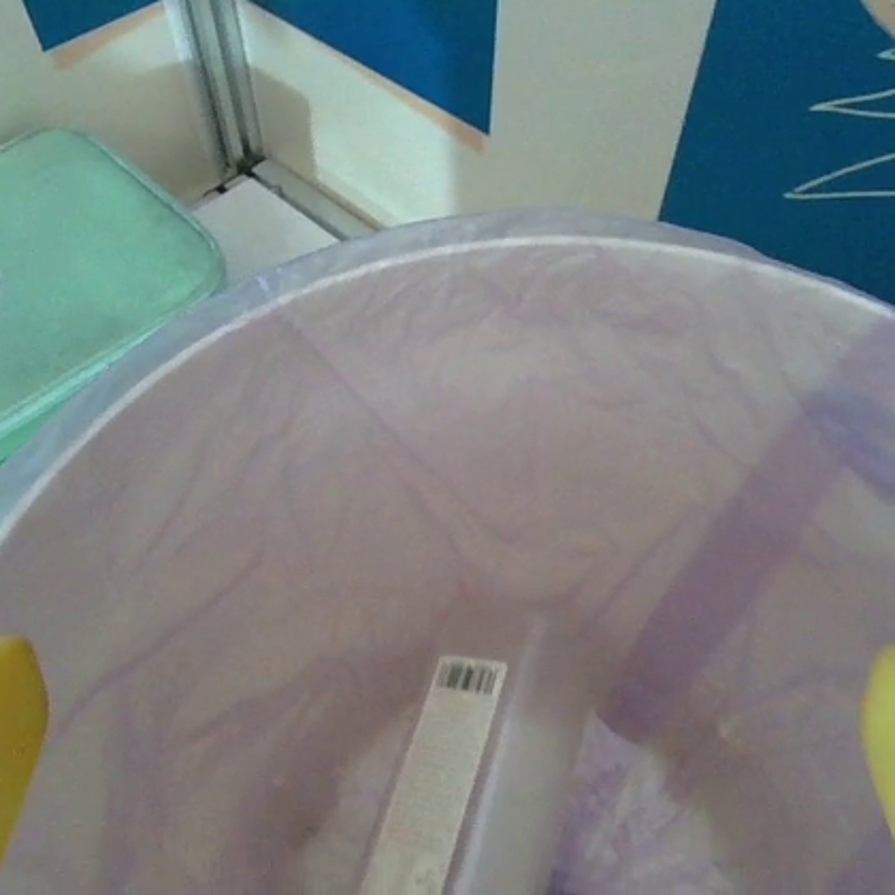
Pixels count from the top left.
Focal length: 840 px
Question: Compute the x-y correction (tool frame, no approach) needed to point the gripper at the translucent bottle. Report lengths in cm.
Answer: 0.8 to the right and 20.3 down

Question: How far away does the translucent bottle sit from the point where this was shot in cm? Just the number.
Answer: 30.2

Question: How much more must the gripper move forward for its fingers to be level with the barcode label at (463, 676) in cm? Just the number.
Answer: 17.8

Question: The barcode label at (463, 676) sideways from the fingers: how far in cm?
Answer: 0.5 to the right

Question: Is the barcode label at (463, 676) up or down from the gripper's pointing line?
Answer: down

